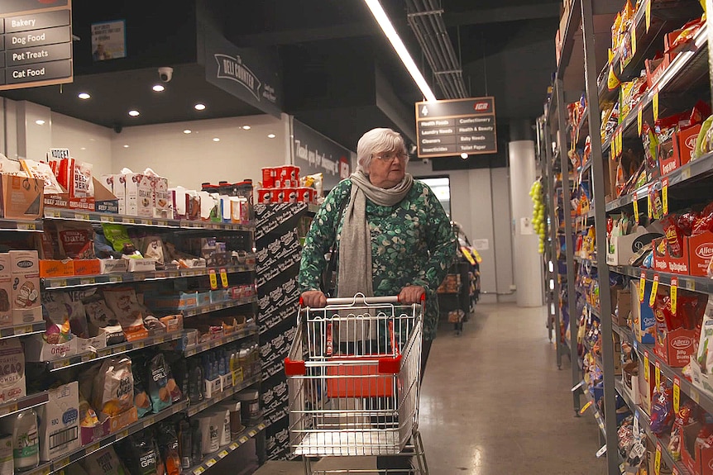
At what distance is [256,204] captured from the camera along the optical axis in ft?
15.4

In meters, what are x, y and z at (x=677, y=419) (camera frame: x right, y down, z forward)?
(1.13, 0.64, 2.29)

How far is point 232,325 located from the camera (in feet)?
14.1

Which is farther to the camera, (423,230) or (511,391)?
(511,391)

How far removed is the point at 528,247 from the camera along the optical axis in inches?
548

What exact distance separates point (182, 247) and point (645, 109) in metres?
2.92

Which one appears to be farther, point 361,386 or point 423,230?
point 423,230

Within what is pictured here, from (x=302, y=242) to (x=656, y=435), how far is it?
273cm

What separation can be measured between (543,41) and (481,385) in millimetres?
5347

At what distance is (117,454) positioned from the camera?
332 centimetres

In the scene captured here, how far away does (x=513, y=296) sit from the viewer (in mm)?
16266

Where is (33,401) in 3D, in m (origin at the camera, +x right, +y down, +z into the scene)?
(-1.27, 0.65, 2.57)

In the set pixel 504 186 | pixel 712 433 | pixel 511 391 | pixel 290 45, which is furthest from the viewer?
pixel 504 186

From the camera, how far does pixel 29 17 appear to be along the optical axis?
4684 millimetres

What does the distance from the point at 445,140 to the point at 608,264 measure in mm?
6891

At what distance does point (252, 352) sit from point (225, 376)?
40 cm

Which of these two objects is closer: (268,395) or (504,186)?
(268,395)

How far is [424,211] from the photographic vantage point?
3.10 metres

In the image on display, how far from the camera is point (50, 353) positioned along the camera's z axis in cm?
273

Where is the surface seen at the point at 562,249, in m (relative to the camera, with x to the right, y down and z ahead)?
(2.23, 0.13, 7.05)

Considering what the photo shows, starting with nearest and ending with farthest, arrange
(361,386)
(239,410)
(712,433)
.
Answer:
1. (712,433)
2. (361,386)
3. (239,410)

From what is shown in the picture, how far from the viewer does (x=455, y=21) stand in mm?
7520

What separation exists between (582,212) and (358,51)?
502 centimetres
